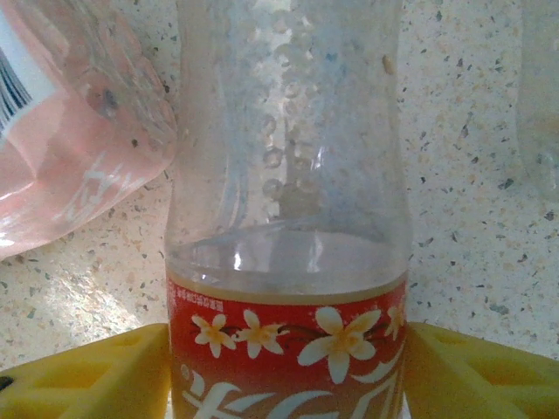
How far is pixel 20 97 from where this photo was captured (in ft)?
0.197

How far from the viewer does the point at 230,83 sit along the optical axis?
110mm

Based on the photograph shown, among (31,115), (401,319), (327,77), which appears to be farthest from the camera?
(327,77)

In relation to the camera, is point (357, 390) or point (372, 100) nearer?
point (357, 390)

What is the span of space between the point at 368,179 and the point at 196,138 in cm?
6.0

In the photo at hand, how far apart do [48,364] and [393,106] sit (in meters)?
0.120

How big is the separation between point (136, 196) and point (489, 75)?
0.427 ft

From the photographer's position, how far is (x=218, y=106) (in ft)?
0.367

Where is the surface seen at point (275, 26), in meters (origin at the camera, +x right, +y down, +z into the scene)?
(-0.002, -0.059, 0.108)

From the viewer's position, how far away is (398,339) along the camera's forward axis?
0.080m

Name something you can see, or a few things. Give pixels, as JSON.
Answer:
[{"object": "clear bottle", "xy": [288, 218]}]

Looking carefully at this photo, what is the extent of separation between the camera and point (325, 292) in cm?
6.5

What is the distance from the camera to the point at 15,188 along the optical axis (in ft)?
0.215

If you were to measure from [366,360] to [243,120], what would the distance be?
78 mm

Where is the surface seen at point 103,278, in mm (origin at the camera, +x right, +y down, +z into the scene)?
(-65, 24, 125)

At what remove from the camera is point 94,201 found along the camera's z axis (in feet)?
0.243

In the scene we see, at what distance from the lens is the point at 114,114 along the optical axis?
69 mm
